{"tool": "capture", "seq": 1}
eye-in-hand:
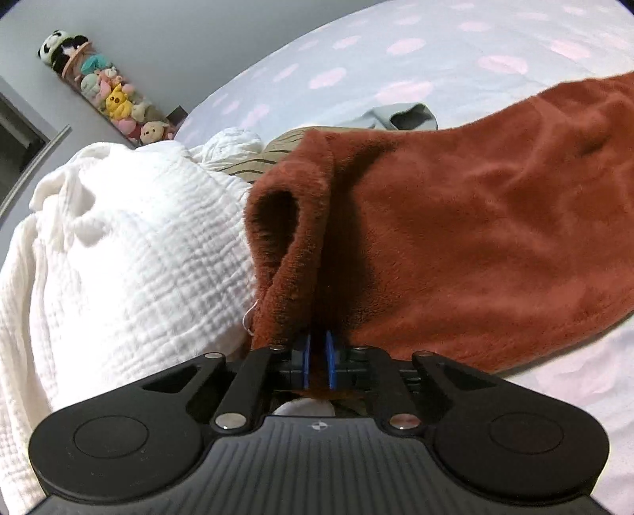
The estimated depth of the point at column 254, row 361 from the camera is nine centimetres.
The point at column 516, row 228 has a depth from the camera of fifteen centimetres.
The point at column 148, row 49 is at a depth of one hundred three centimetres.
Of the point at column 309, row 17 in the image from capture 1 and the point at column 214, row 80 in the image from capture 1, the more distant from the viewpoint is the point at column 214, row 80 in the image from capture 1.
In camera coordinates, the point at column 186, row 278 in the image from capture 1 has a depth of eleven centimetres.
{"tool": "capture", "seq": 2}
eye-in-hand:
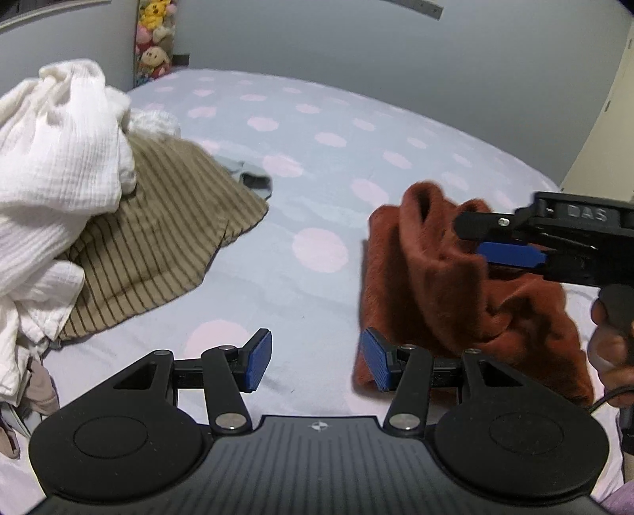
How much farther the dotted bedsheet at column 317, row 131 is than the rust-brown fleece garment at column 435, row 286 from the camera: forty-two centimetres.
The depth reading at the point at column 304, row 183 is forty-four centimetres.
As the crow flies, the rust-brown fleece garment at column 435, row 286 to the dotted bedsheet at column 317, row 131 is fifty-two centimetres.
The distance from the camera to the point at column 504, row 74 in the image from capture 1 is twenty-seven centimetres.
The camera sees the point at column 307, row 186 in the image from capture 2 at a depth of forty-four centimetres.
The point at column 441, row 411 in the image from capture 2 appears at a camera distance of twenty-two centimetres.
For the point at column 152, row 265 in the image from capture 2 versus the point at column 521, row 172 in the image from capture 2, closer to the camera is the point at column 152, row 265 in the image from capture 2.
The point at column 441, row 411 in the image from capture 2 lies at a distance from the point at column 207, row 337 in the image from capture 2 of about twenty-two centimetres.
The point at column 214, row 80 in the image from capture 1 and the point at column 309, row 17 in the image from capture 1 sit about fifty-nine centimetres from each other.
